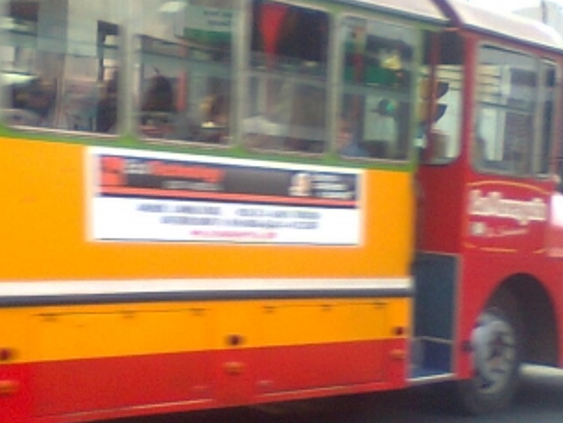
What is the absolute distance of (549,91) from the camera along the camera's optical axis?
33.4 ft

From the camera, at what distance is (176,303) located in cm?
726

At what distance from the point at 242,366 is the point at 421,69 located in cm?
263

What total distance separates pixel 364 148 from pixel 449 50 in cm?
120

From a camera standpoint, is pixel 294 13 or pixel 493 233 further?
pixel 493 233

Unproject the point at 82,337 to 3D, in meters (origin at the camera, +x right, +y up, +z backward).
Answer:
(-1.06, -0.67, -6.76)

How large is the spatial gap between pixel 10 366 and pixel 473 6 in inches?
191

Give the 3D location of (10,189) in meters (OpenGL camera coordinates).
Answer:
(-1.37, 0.11, -6.42)

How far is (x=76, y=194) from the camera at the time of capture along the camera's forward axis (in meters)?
6.72

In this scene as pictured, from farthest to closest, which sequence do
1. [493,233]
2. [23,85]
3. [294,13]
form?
[493,233]
[294,13]
[23,85]

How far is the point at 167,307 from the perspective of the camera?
23.7 ft

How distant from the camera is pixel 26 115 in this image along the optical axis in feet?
21.3

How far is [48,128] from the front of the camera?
6.59 meters

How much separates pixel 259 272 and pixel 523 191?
2.90 metres

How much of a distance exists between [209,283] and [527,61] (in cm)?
374

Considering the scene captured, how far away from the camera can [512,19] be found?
9.95 meters

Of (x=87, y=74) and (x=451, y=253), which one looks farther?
(x=451, y=253)

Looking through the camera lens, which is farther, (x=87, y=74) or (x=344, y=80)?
(x=344, y=80)

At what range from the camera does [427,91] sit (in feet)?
29.7

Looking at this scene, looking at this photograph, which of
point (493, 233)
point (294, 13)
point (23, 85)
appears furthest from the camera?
point (493, 233)

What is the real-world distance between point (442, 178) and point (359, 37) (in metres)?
1.31

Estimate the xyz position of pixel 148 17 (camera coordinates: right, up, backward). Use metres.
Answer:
(-0.74, 1.07, -7.10)

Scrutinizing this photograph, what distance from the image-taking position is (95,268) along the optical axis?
268 inches
